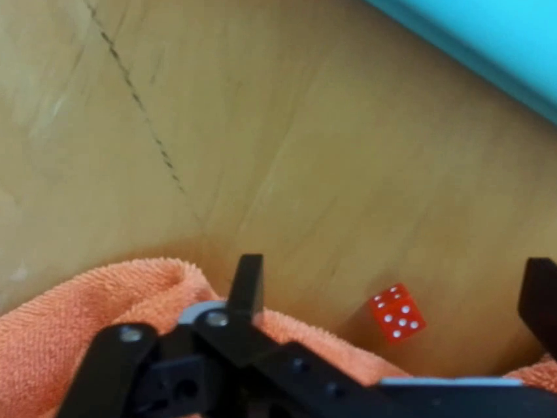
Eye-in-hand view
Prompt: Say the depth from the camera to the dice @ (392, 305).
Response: Around 8 in.

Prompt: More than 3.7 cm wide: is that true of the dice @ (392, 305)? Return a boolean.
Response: false

